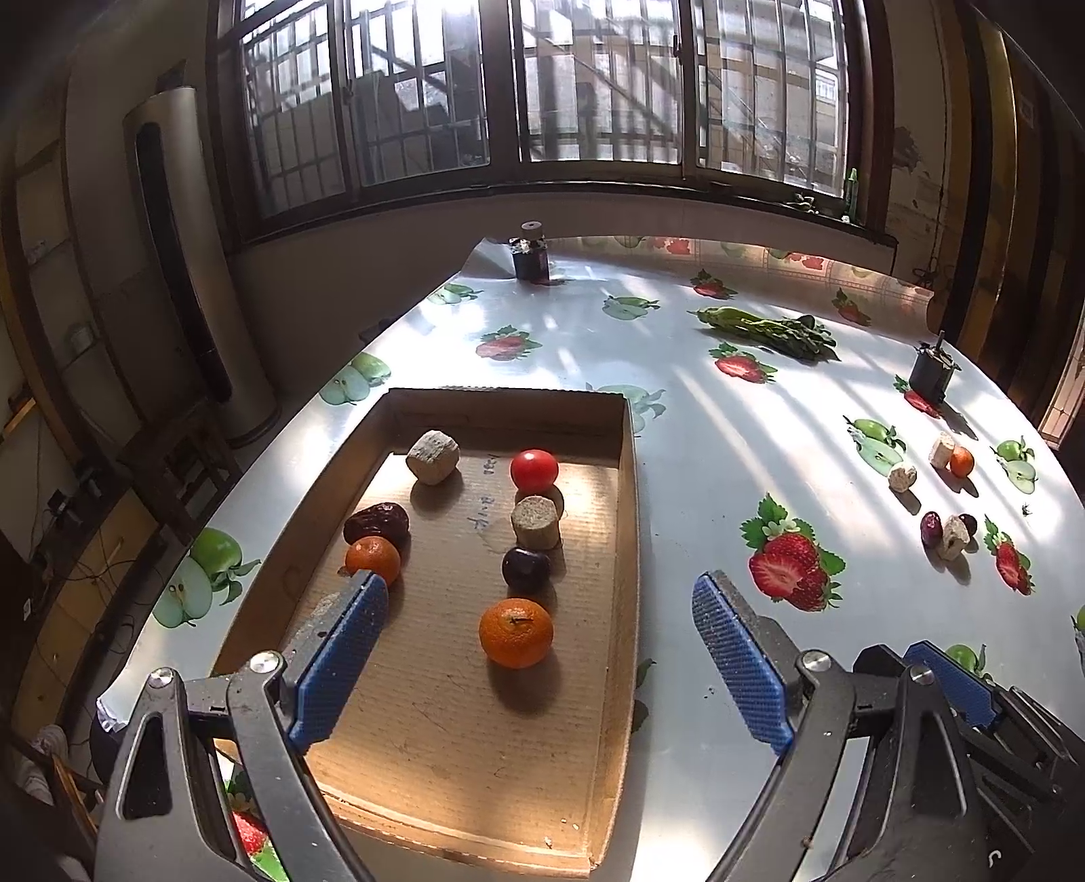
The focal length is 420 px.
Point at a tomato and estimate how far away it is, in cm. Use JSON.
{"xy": [534, 470], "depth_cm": 27.2}
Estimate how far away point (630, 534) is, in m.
0.225
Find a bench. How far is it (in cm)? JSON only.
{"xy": [706, 475], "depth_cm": 29.3}
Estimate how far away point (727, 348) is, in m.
0.447
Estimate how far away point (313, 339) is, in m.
1.627
